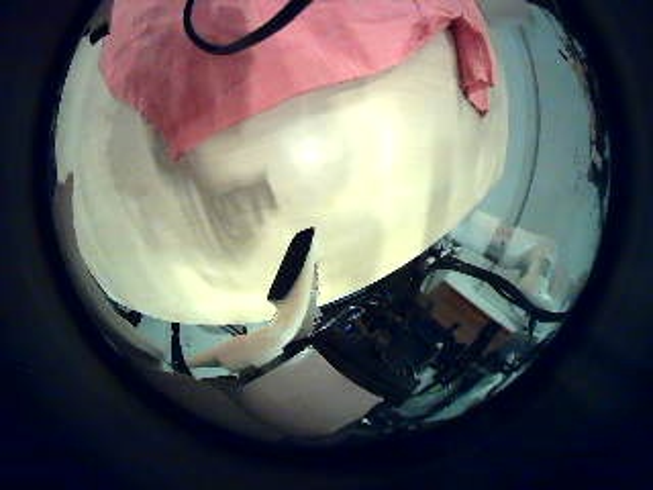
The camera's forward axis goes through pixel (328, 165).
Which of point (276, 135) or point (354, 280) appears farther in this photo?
point (354, 280)

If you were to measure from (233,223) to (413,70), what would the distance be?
0.193 metres

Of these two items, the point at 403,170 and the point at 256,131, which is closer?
the point at 256,131

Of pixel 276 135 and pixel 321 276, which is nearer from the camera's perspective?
pixel 276 135

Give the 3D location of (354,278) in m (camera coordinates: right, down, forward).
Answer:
(0.029, 0.132, 0.153)

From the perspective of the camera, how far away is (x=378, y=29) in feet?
0.310

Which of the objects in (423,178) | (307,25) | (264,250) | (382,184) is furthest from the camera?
(423,178)

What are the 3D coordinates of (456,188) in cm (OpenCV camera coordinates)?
(19.7, 3.6, 19.5)

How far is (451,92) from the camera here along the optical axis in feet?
0.473

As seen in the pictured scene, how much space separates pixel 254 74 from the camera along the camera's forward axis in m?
0.073

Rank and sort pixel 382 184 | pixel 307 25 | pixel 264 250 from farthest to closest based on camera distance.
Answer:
pixel 382 184
pixel 264 250
pixel 307 25

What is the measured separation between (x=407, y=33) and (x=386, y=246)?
0.221m

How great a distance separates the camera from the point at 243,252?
0.324ft

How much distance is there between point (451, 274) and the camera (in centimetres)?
95.4

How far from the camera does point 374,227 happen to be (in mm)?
141

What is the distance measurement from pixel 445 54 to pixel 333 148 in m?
0.186

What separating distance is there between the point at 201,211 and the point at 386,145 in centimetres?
14.7

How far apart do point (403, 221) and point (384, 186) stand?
6.0 centimetres

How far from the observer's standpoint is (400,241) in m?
0.167

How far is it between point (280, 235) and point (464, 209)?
331 mm

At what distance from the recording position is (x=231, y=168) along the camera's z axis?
8.5 cm

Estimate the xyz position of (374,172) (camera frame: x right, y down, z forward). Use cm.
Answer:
(3.7, 0.6, 12.4)

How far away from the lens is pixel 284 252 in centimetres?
11.1
